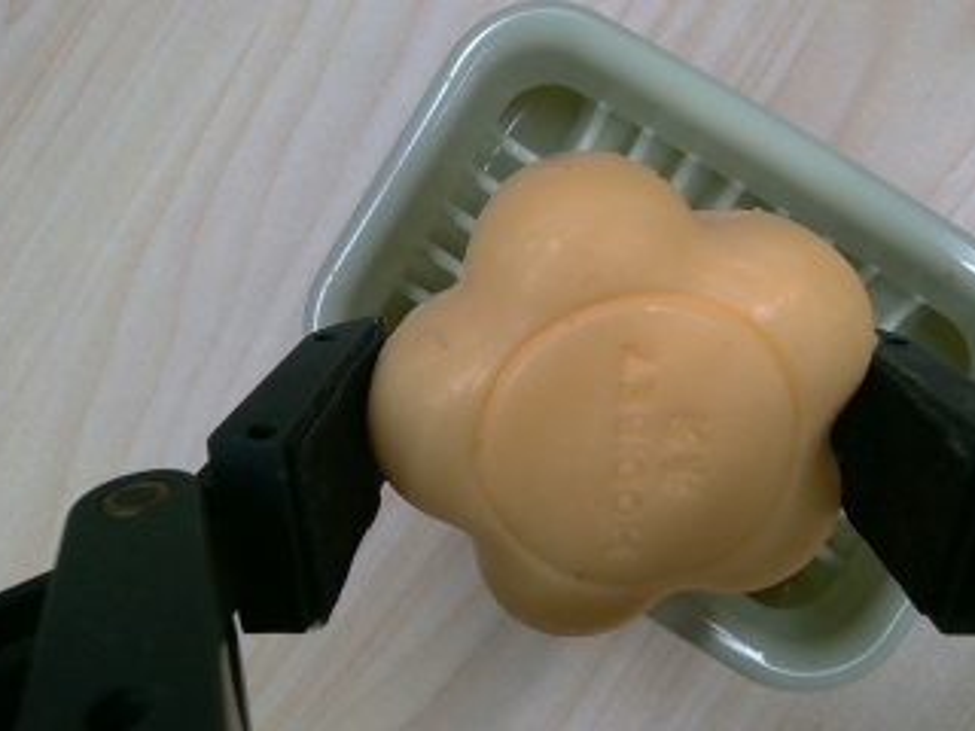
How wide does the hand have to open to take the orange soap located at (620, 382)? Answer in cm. Something like 6.3 centimeters.
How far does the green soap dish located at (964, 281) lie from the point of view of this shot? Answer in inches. About 4.4 inches from the camera.
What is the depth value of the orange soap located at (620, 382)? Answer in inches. Its depth is about 3.0 inches.
